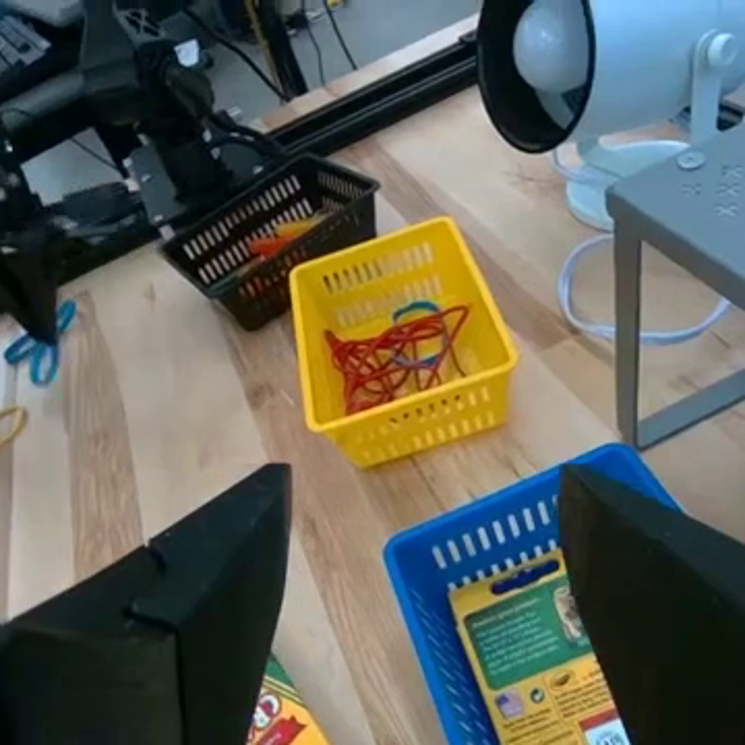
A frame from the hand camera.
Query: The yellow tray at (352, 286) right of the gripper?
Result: no
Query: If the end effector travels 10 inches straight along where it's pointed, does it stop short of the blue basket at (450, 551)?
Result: no
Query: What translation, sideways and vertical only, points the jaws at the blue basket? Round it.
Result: 1 inch right, 5 inches down
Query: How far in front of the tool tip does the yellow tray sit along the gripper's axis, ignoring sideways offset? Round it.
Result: 14 inches
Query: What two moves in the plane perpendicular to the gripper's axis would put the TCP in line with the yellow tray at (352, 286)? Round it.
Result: 1 inch left, 2 inches down
